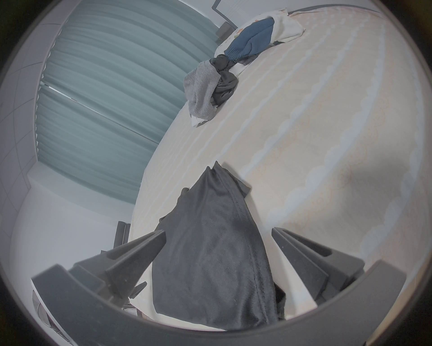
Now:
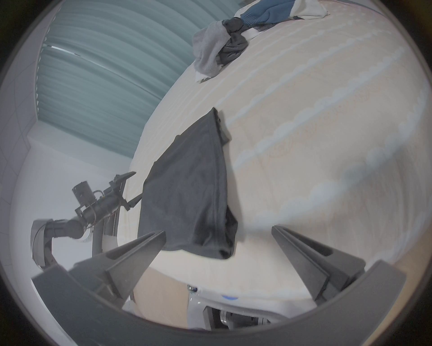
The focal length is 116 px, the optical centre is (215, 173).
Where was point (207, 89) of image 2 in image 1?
[207, 134]
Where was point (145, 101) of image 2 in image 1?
[142, 146]
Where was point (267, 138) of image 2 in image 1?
[299, 189]
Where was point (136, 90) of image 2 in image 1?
[132, 137]
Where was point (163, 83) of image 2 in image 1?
[156, 128]
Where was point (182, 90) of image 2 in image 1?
[178, 135]
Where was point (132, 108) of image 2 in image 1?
[130, 154]
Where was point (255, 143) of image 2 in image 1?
[286, 196]
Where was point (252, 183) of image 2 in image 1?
hidden
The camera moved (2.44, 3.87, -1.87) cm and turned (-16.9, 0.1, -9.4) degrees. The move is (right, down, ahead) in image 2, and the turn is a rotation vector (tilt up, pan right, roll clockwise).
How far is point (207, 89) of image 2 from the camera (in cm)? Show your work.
In image 1: (207, 134)
Lens distortion: too large to triangulate
Depth by eye ≈ 28.4 cm
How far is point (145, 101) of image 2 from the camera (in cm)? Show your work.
In image 1: (142, 146)
Lens distortion: too large to triangulate
Depth by eye ≈ 132.7 cm
